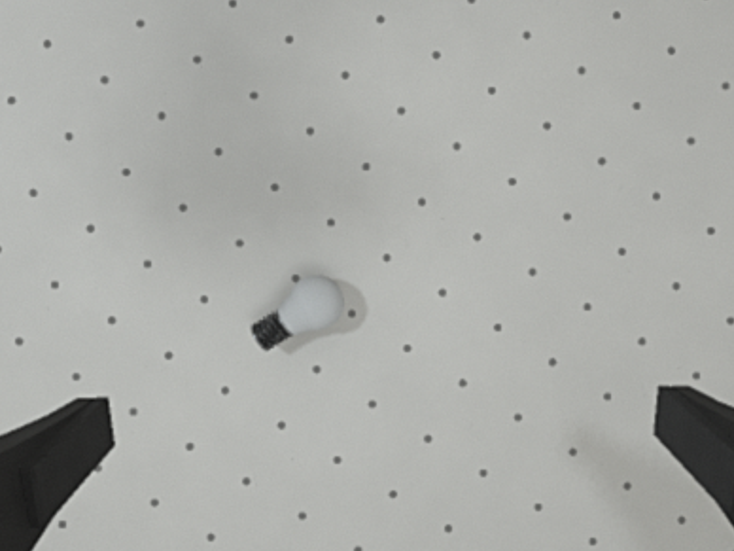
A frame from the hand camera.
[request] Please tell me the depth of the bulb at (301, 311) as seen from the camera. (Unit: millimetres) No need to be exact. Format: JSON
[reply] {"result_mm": 272}
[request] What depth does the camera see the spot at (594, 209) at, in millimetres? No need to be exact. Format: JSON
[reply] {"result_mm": 294}
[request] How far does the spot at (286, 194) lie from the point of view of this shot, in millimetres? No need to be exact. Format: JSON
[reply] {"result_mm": 297}
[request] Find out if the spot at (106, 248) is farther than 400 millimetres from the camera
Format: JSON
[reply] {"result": false}
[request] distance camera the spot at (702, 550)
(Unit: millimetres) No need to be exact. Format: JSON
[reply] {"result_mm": 301}
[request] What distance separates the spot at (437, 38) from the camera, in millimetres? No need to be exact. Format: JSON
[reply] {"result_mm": 292}
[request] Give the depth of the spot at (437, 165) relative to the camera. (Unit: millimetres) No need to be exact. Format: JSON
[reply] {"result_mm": 295}
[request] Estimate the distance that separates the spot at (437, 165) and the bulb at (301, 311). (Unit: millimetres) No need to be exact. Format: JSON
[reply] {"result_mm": 108}
